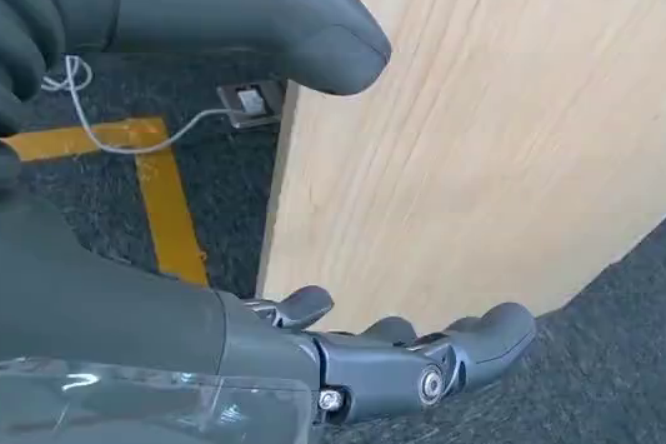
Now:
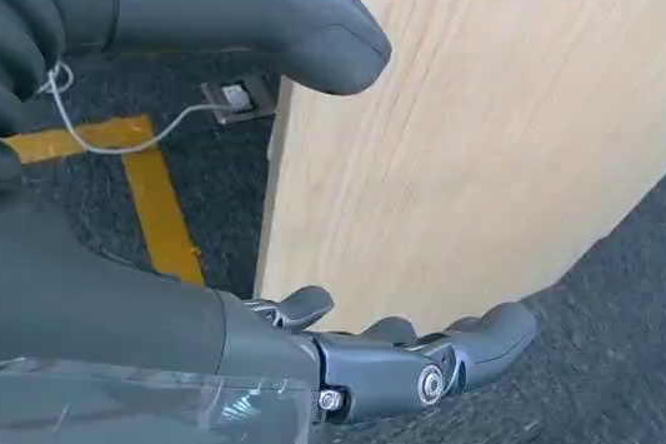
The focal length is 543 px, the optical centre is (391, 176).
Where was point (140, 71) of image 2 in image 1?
[158, 72]
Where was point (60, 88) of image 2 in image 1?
[78, 86]
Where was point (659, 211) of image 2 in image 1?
out of view
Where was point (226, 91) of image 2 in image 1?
[242, 96]
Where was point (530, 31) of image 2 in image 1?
[545, 59]
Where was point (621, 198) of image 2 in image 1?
[635, 224]
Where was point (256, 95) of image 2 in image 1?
[271, 101]
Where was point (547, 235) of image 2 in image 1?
[557, 259]
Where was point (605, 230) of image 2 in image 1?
[619, 253]
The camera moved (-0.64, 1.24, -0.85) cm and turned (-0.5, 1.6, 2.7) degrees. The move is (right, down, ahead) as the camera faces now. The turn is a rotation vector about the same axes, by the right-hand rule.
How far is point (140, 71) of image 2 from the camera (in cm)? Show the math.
Match in image 1: (158, 72)
Lens distortion: small
Corrected for the turn = (158, 72) rotated by (0.5, -1.6, -2.7) degrees = (135, 77)
Parallax in y = 77 - 71 = 6 px, too small to triangulate
Depth by eye ~ 96.8 cm
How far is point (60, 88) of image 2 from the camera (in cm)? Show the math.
Match in image 1: (78, 86)
Lens distortion: small
Corrected for the turn = (78, 86) rotated by (0.5, -1.6, -2.7) degrees = (53, 95)
Parallax in x = 53 - 60 = -7 px, too small to triangulate
Depth by eye ~ 90.1 cm
